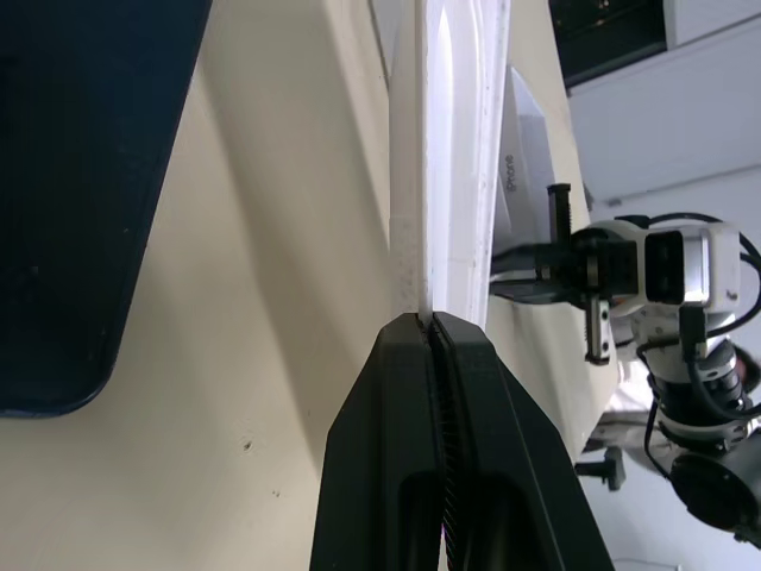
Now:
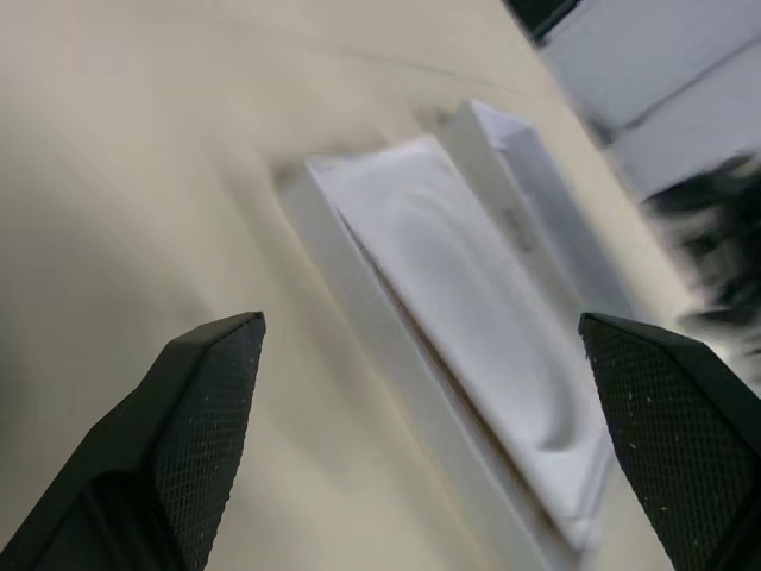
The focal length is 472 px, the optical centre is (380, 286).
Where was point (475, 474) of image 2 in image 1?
hidden
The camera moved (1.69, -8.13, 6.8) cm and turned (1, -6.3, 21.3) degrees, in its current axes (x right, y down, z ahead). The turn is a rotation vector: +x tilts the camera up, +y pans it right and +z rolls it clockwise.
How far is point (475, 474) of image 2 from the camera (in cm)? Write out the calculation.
Match in image 1: hidden, so can't triangulate
Depth by eye ≈ 17.2 cm
